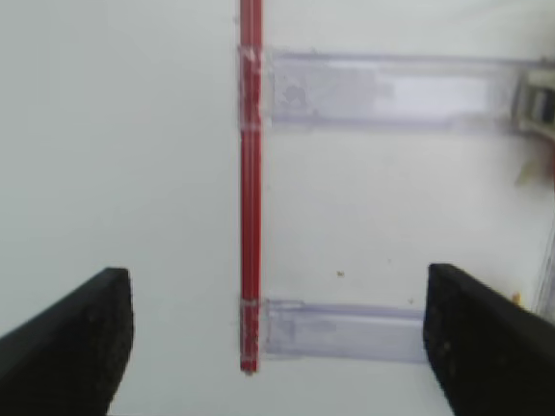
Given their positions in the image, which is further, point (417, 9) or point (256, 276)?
point (256, 276)

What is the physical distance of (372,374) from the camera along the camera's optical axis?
297 millimetres

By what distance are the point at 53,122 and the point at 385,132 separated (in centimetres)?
17.1

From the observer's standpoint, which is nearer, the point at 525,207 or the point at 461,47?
the point at 461,47

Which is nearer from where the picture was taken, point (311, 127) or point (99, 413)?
point (99, 413)

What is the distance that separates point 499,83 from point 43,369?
221 millimetres

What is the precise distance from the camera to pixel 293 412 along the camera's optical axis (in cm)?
31.3

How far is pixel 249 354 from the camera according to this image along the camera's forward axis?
0.974 ft

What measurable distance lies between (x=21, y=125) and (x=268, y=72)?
5.23 inches

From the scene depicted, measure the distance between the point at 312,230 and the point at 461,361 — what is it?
0.161 m

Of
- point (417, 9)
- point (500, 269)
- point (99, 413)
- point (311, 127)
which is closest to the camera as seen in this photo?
point (99, 413)

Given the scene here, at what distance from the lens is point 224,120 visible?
239mm

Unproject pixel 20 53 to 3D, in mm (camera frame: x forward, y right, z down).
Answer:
(232, -127, -77)

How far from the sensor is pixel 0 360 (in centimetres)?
7.6

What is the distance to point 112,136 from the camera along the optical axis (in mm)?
246

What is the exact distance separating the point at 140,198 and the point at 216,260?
2.16 inches

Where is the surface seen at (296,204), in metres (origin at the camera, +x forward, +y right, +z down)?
(0.255, 0.010, -0.002)

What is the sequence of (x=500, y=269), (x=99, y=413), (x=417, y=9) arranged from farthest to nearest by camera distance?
1. (x=500, y=269)
2. (x=417, y=9)
3. (x=99, y=413)

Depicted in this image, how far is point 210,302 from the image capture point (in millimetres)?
284

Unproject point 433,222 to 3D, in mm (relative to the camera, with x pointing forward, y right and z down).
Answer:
(254, 83, 8)

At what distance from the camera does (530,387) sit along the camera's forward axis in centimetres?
7.7

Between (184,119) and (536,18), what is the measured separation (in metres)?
0.171

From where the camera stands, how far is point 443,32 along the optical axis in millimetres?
216
